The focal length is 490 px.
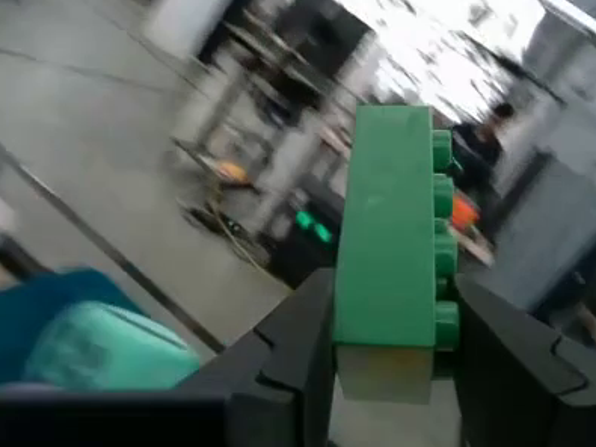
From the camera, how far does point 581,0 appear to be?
3458 millimetres

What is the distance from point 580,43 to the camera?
3709 millimetres

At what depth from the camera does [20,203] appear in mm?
2123

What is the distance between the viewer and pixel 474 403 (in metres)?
0.08

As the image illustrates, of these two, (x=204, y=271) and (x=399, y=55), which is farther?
(x=399, y=55)

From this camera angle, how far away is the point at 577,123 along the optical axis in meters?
3.80

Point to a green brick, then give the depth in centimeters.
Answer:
(390,221), 10.0 centimeters

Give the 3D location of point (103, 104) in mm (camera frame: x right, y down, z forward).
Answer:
(-1377, -848, 3622)

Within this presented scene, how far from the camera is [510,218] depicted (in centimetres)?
433.1

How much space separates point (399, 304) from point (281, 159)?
3.52 metres

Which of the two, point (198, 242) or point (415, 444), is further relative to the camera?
point (198, 242)

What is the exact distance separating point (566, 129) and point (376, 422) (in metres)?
2.95

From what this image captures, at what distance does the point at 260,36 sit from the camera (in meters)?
3.33

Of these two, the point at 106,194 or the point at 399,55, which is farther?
the point at 399,55

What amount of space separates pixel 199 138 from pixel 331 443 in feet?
8.08

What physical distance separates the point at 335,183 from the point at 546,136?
1938mm

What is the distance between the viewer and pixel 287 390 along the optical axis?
60 millimetres

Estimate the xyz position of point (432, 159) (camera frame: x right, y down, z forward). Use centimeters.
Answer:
(3.0, -1.4, 10.7)
